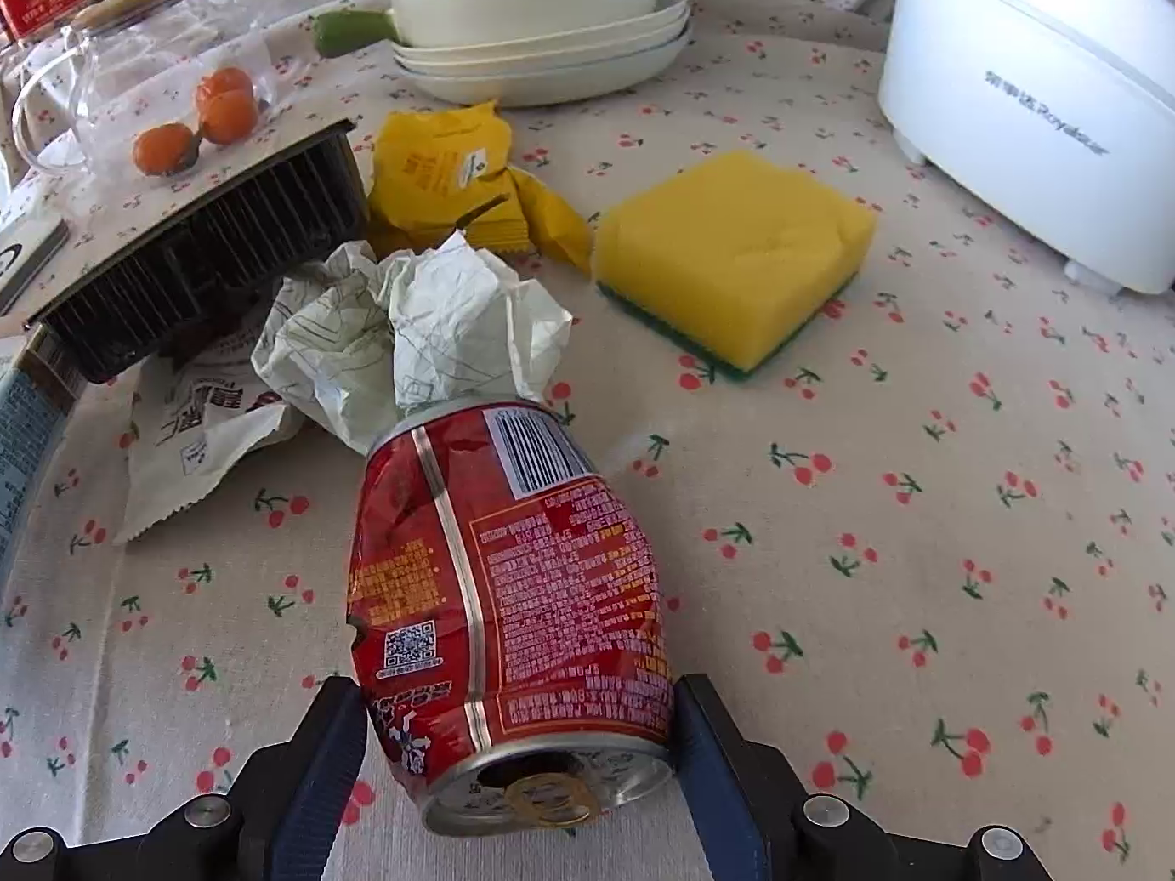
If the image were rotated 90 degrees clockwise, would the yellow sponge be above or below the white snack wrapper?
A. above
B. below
B
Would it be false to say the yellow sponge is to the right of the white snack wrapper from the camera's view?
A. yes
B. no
B
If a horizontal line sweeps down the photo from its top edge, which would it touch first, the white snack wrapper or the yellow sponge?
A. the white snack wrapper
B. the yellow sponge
B
